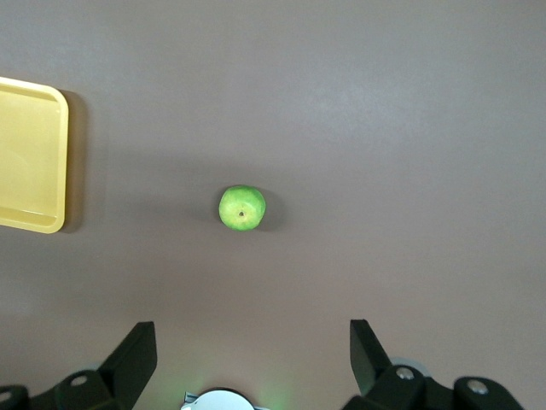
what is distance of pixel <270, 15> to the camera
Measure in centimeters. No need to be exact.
53 cm.

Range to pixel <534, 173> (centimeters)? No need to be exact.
56 cm.

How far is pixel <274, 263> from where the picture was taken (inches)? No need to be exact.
25 in.

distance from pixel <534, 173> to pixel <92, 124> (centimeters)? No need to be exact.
78 cm.

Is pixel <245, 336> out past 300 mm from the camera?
Yes.

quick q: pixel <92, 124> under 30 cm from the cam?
No.

